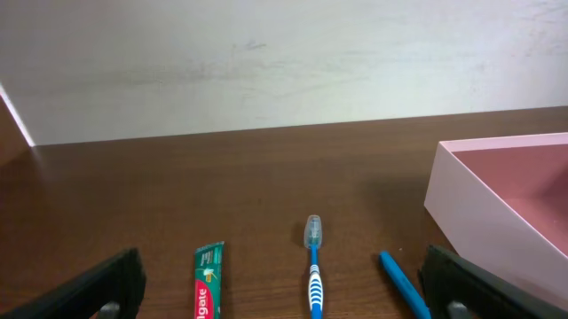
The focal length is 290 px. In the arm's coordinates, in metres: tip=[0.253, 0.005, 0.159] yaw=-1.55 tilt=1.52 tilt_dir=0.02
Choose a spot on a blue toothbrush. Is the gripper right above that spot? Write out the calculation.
Blue toothbrush: at (312, 233)
Spot straight below the gripper: below the picture
Error right in the picture ≈ 0.022 m
Error up in the picture ≈ 0.173 m
Picture right, in the arm's axes = (cos(yaw), sin(yaw)) = (cos(-1.55), sin(-1.55)) = (0.021, -1.000)
Picture up, in the arm's axes = (-sin(yaw), cos(yaw)) = (1.000, 0.021)
Move = error right × picture right + error up × picture up = 0.022 × (0.021, -1.000) + 0.173 × (1.000, 0.021) = (0.173, -0.018) m
Target = tip + move = (0.253, 0.005) + (0.173, -0.018) = (0.426, -0.013) m
Distance to move = √(0.173² + (-0.018)²) = 0.174 m
Lined up (within 0.02 m)? 0.174 ≥ 0.02, so no
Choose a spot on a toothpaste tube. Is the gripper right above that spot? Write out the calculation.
Toothpaste tube: at (209, 252)
Spot straight below the gripper: below the picture
Error right in the picture ≈ -0.091 m
Error up in the picture ≈ 0.156 m
Picture right, in the arm's axes = (cos(yaw), sin(yaw)) = (cos(-1.55), sin(-1.55)) = (0.021, -1.000)
Picture up, in the arm's axes = (-sin(yaw), cos(yaw)) = (1.000, 0.021)
Move = error right × picture right + error up × picture up = -0.091 × (0.021, -1.000) + 0.156 × (1.000, 0.021) = (0.154, 0.094) m
Target = tip + move = (0.253, 0.005) + (0.154, 0.094) = (0.407, 0.099) m
Distance to move = √(0.154² + 0.094²) = 0.180 m
Lined up (within 0.02 m)? 0.180 ≥ 0.02, so no
